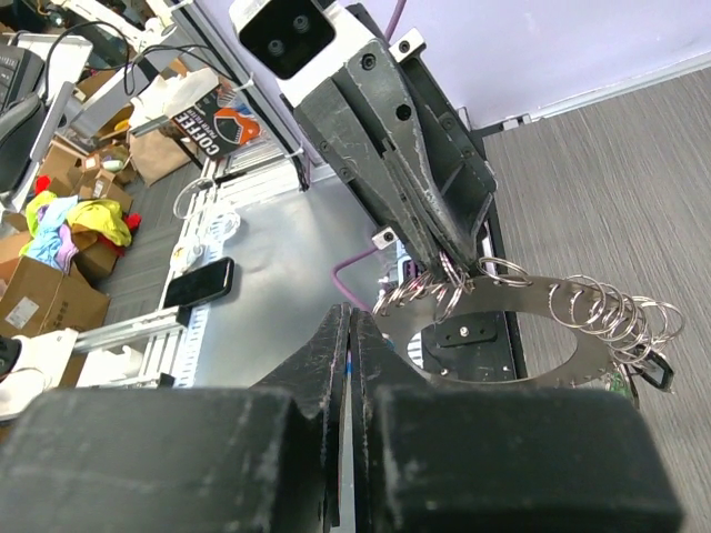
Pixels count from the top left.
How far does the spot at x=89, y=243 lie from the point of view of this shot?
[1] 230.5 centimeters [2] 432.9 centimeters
1

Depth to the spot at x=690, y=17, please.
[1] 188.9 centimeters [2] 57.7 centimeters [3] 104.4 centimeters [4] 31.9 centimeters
2

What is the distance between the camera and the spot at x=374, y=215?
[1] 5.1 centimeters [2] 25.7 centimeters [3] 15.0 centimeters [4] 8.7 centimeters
2

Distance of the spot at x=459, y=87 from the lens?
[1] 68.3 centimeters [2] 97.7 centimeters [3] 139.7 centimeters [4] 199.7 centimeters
1

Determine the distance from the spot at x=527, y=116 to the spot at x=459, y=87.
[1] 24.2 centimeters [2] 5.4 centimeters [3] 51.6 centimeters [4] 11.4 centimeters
4

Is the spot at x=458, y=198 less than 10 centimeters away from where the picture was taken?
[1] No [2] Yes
1

